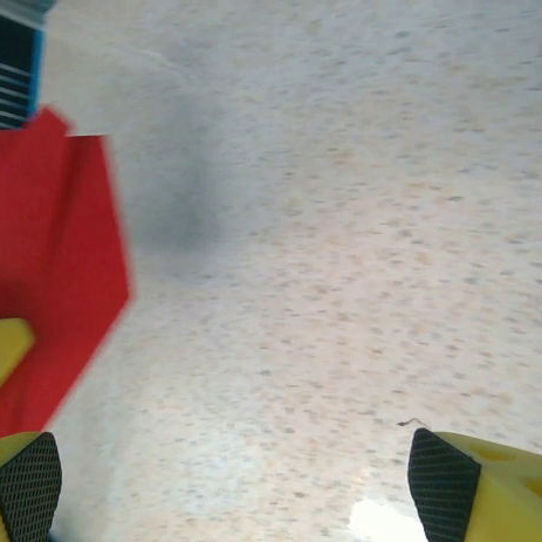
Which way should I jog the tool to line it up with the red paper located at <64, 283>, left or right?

Left.

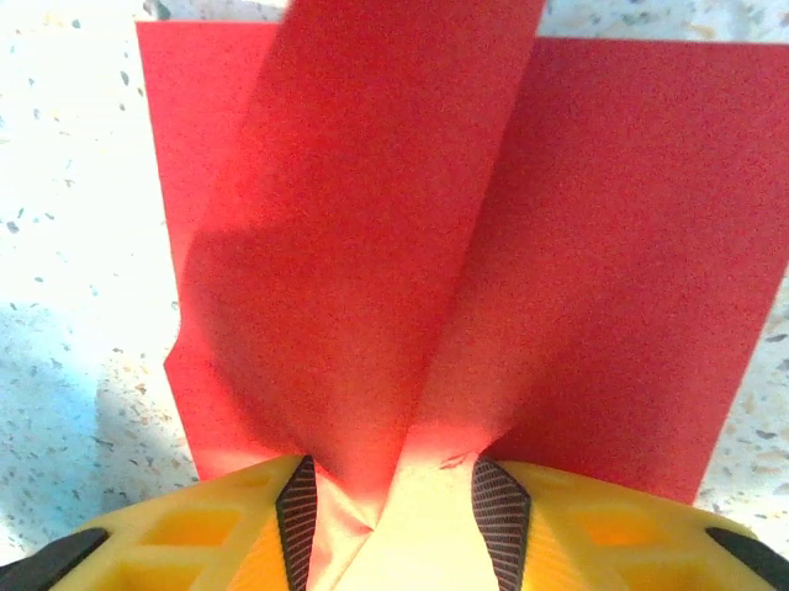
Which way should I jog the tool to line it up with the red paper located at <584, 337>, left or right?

Right.

